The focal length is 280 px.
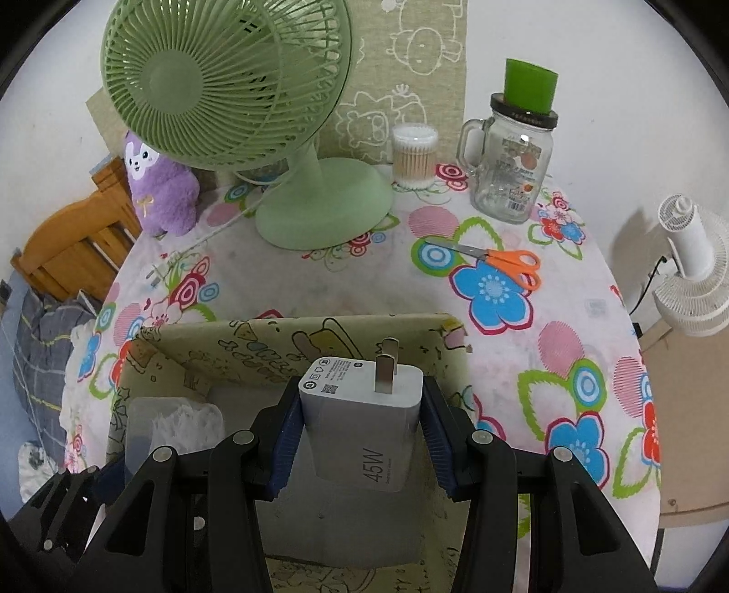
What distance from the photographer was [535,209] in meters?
0.30

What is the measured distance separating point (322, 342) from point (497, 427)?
0.482ft

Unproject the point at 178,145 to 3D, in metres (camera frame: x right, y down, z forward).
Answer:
(-0.139, -0.126, 0.150)

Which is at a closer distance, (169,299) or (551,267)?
(551,267)

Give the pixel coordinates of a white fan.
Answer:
(692, 274)

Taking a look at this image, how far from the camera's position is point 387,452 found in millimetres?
99

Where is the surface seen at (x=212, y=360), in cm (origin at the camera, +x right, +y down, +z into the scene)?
(-9.6, 3.1, 16.0)

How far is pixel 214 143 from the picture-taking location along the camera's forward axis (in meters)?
0.15

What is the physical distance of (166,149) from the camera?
0.16 metres

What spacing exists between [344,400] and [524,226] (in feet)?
1.00

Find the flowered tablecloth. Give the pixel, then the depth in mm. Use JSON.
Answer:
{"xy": [500, 345], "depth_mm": 214}

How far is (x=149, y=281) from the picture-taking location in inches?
12.03

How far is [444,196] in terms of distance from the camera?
32.0 centimetres

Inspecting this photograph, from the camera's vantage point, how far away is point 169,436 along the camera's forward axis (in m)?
0.11

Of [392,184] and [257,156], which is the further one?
[392,184]

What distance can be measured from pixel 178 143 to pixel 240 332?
158 millimetres

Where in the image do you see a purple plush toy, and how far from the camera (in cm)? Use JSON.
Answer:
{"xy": [159, 191], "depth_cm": 28.5}

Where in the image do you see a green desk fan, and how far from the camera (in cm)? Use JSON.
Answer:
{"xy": [273, 136], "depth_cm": 16.0}

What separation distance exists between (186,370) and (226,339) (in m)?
0.07

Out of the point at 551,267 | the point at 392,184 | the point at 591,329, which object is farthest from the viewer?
the point at 392,184

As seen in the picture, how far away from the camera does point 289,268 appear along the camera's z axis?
282 millimetres
